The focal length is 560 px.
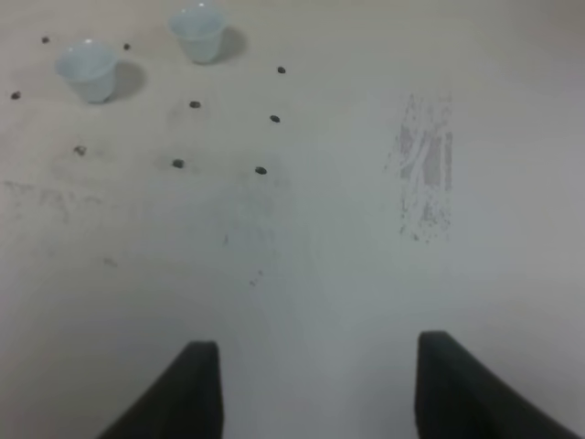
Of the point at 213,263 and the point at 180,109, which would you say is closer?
the point at 213,263

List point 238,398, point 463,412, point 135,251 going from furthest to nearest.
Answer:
1. point 135,251
2. point 238,398
3. point 463,412

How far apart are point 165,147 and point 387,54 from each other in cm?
24.9

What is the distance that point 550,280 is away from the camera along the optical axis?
421mm

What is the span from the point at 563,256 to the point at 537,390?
0.378ft

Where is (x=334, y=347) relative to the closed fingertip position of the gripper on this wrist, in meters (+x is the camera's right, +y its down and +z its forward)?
(0.025, 0.058, 0.266)

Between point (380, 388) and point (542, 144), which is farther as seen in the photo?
point (542, 144)

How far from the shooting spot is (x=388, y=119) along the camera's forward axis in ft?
1.707

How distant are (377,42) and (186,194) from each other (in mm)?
272

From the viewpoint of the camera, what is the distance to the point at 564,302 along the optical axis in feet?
1.346

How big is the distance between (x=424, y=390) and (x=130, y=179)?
0.402m

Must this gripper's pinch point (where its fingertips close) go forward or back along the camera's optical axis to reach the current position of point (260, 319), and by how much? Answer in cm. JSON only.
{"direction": "forward", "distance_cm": 27.7}

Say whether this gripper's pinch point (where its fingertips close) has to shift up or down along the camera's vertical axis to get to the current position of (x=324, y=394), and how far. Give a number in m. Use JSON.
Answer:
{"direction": "down", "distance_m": 0.085}

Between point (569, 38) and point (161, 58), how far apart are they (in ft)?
1.409

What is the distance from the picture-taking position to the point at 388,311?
40.3 cm

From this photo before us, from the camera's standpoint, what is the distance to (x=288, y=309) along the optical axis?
402mm

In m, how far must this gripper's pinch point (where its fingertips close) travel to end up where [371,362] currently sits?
0.273

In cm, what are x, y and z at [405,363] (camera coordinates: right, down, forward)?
(7.5, 9.7, 38.0)

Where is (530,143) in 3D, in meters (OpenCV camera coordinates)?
(0.212, -0.069, 0.504)

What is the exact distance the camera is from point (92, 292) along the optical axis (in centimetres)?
40.9

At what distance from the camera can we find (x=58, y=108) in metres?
0.521

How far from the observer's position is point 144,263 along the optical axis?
42.4cm

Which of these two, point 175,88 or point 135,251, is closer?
point 135,251

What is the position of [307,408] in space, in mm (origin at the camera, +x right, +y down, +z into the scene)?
(8, 122, 362)

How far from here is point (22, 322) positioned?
395 mm

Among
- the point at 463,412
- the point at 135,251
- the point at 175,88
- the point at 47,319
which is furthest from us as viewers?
the point at 175,88

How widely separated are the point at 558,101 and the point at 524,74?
0.046 metres
